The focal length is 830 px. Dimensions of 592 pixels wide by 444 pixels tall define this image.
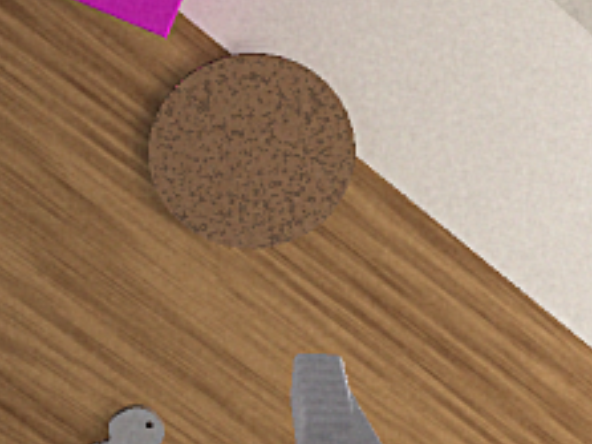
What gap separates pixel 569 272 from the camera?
40.4 centimetres

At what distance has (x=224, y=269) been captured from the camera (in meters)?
0.389

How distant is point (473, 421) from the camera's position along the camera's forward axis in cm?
43.6

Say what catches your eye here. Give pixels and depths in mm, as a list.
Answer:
- key [128,434]: 421 mm
- coaster [250,150]: 360 mm

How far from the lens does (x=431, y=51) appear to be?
35.3cm
